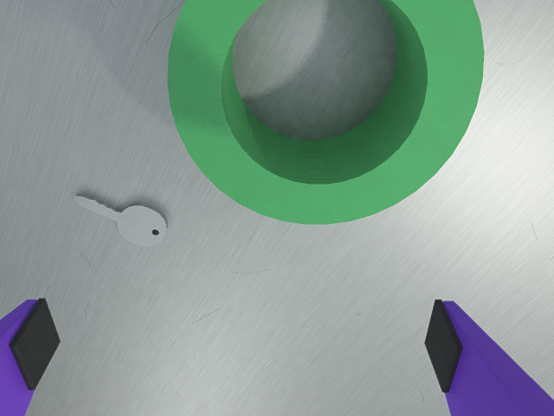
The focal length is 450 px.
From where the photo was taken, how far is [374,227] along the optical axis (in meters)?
0.254

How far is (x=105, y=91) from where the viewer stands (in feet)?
0.702

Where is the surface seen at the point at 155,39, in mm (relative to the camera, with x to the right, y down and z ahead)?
(-55, -77, 202)

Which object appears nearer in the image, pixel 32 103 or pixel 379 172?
pixel 379 172

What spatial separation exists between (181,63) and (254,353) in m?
0.211

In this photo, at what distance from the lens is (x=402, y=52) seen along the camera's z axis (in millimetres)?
194

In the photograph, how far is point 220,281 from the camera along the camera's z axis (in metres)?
0.274

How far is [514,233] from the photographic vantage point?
0.256 m

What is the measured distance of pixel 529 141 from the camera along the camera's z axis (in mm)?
227

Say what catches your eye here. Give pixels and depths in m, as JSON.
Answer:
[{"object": "key", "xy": [131, 220], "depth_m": 0.247}]

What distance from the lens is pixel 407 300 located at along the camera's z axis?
0.282 meters

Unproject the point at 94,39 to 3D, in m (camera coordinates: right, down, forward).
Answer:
(-0.083, -0.076, 0.202)

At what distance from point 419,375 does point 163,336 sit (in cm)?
17.9

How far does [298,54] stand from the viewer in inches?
8.09

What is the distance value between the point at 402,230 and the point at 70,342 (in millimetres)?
229

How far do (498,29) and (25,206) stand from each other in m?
0.255
